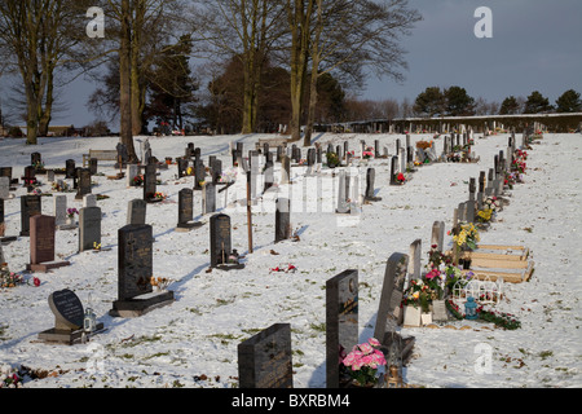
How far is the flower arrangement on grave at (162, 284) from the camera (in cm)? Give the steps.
Opposite edges: (150, 281), (171, 282)
Physical size ~ 38.5 cm
Size in the image = sqrt((171 - 150)**2 + (282 - 281)**2) = 21 px
Focal length ~ 550 px
Distance = focal length * physical size / size in the image = 550 * 38.5 / 21 = 1008.3 cm
